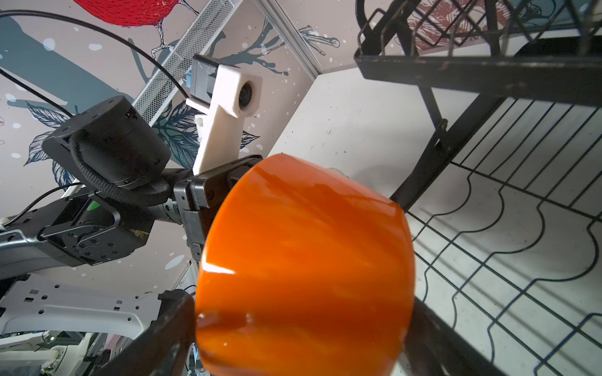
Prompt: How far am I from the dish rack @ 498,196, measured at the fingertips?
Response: 28.0 cm

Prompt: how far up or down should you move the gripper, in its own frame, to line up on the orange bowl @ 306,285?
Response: 2.5 cm up

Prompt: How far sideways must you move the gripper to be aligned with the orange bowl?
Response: 0.3 cm to the right

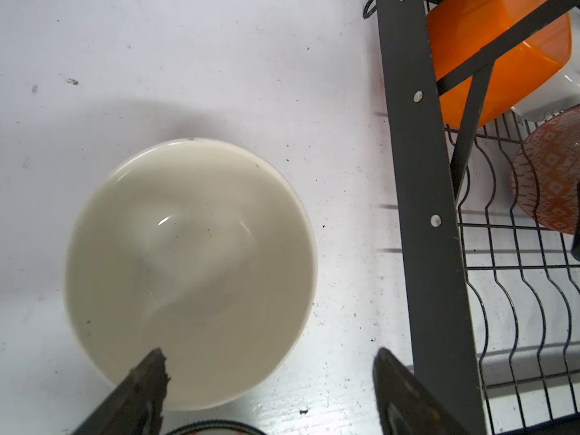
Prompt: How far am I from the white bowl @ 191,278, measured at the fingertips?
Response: 9.7 cm

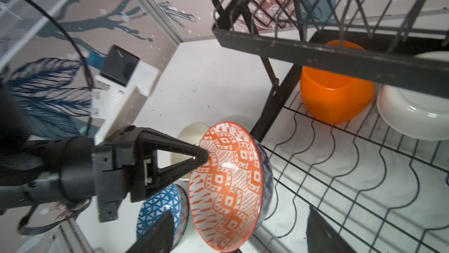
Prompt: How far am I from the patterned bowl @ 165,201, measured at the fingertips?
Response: 29.2 cm

